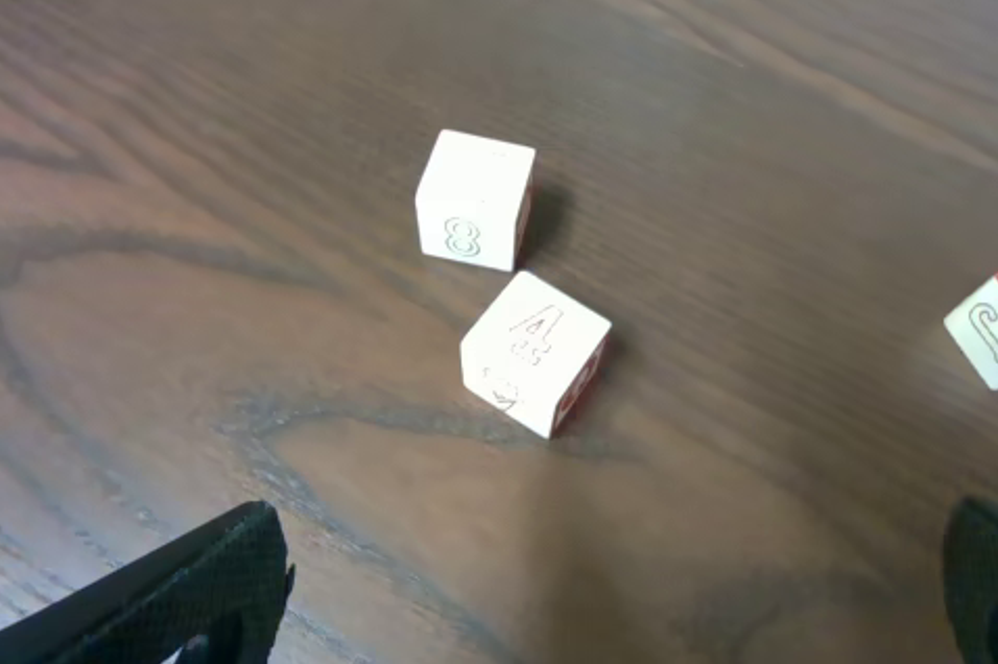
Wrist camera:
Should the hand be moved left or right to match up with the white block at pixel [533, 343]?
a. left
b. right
a. left

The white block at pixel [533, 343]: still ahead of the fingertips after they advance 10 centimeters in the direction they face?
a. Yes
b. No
b. No

